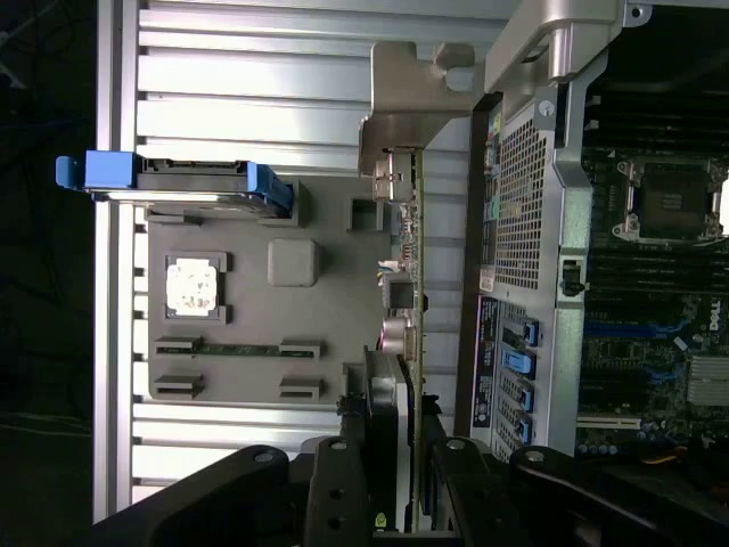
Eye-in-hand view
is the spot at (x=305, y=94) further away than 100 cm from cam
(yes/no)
No

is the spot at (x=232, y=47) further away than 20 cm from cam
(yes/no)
Yes

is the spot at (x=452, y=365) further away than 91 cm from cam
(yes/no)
No

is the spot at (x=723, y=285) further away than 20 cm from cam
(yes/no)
Yes

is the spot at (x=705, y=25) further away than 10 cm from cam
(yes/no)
Yes

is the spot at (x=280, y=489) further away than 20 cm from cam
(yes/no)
No

